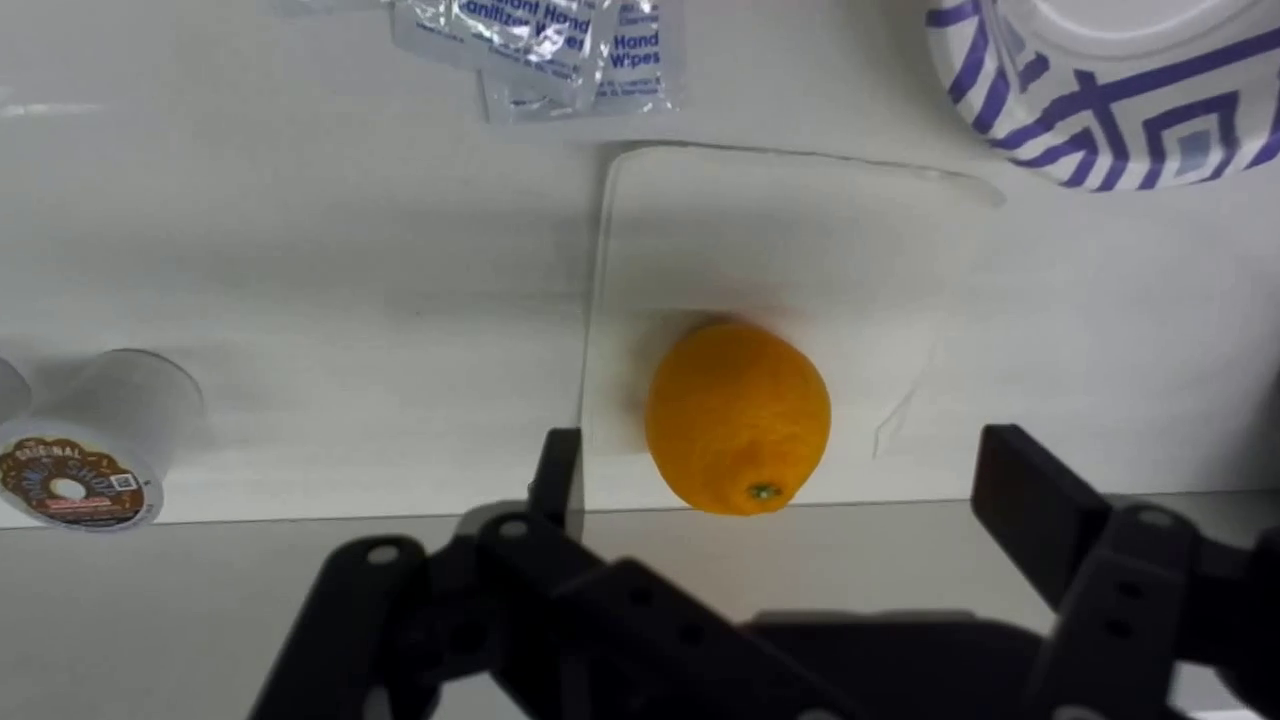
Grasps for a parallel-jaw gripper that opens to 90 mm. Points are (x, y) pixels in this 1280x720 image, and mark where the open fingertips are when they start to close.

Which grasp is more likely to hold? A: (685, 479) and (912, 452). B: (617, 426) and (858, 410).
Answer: B

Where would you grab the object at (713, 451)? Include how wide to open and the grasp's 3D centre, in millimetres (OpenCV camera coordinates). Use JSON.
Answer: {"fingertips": [[608, 426], [867, 401]], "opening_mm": 87, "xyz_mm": [32, 17, 246]}

